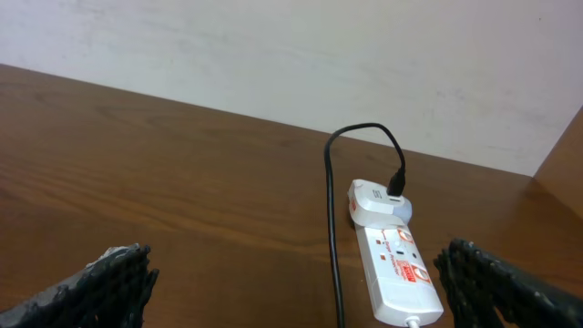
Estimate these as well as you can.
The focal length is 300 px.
[request] Tell me which way, left or right, the TCP should go for the white adapter at (x=405, y=302).
[reply] right
[request] What's the vertical misalignment between the gripper heading and the white adapter at (x=405, y=302), seen in the wrist cam in cm? No need to be exact.
[reply] down 15
[request] How much more forward travel do the fingers need to be level with the white adapter at (x=405, y=302) in cm? No need to be exact.
[reply] 12
